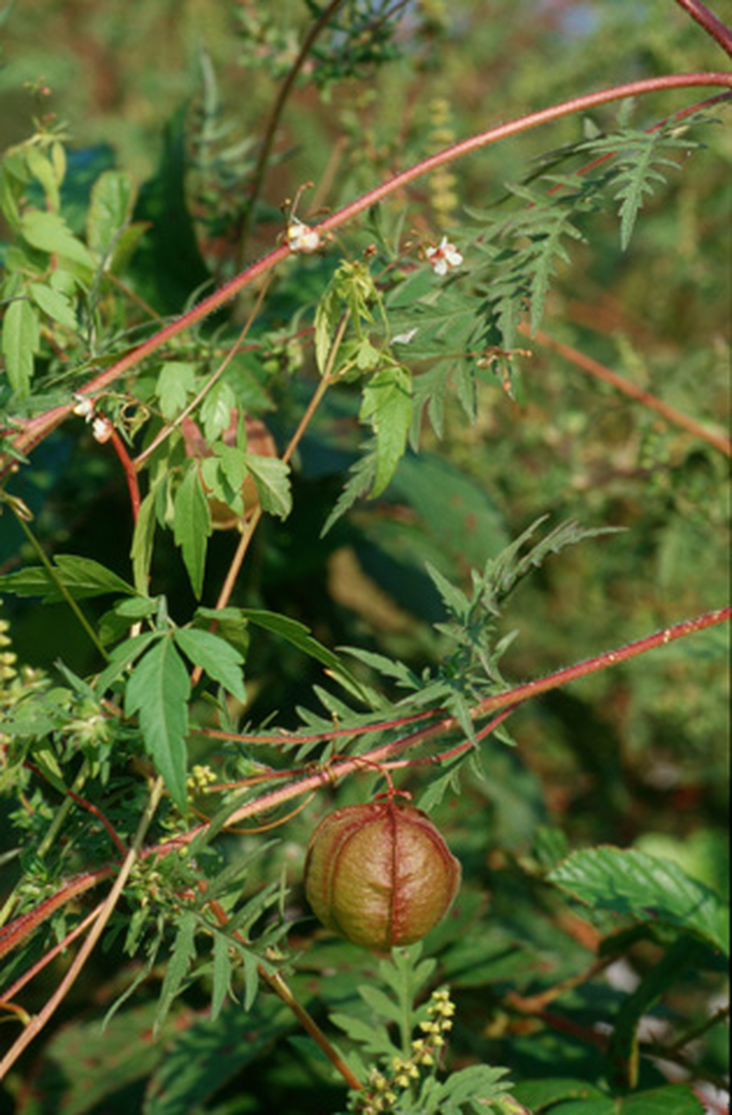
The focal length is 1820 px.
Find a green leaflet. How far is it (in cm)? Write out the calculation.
Position in the image: (163, 711)
Edge pixels: (159, 639), (180, 807)
Apparent span = √((180 − 159)² + (807 − 639)²) = 169 px
Physical span ≈ 3.1 cm
Depth = focal length × physical span / apparent span = 1820 × 3.1 / 169 = 33.4 cm
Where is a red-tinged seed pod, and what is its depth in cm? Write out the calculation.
Position in the image: (379, 874)
Edge pixels: (310, 846), (451, 902)
Apparent span = √((451 − 310)² + (902 − 846)²) = 152 px
Physical span ≈ 3.1 cm
Depth = focal length × physical span / apparent span = 1820 × 3.1 / 152 = 37.1 cm
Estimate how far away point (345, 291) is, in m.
0.378
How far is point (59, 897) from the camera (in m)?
0.362
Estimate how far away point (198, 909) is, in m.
0.360
